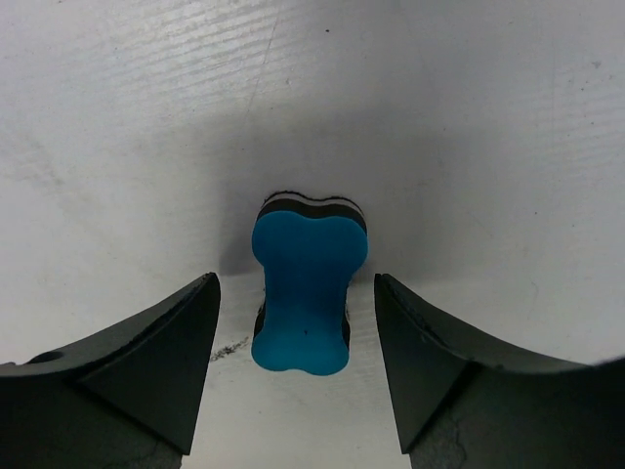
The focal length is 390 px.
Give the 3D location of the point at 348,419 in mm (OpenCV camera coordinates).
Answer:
(20, 95, 202)

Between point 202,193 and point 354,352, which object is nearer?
point 202,193

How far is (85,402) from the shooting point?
0.063 metres

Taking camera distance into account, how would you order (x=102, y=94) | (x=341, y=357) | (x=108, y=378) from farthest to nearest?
1. (x=341, y=357)
2. (x=102, y=94)
3. (x=108, y=378)

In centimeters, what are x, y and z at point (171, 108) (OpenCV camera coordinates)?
(-4.6, -4.3, 12.8)

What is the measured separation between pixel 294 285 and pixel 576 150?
0.107 m

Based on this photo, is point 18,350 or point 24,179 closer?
point 24,179

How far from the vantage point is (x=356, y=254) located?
0.129 m

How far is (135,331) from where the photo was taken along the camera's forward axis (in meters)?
0.089

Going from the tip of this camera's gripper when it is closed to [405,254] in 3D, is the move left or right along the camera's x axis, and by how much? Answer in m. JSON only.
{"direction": "right", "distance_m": 0.043}

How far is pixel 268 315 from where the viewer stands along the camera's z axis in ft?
0.473

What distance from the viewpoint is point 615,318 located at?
0.163m

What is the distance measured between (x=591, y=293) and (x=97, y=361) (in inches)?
7.04

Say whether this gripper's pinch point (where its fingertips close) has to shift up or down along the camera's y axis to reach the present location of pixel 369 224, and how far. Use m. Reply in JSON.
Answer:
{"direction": "up", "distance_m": 0.023}

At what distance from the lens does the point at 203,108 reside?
0.127m

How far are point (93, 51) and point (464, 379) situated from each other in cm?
13.7

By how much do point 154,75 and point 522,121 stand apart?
121mm

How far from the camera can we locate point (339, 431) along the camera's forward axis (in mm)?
207

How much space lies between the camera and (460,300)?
162mm

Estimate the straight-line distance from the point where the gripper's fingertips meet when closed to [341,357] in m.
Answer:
0.034

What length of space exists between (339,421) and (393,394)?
0.097 meters

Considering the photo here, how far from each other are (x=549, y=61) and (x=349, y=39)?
0.203ft

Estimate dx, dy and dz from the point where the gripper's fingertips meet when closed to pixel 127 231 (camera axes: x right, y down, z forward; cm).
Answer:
(-6.7, -2.0, 0.2)

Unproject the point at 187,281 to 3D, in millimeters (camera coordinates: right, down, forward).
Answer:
(-52, 18, 162)

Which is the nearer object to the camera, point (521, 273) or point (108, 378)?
point (108, 378)

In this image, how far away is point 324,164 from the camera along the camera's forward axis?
0.443 ft

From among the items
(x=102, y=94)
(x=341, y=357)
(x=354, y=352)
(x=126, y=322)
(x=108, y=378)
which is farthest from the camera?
(x=354, y=352)
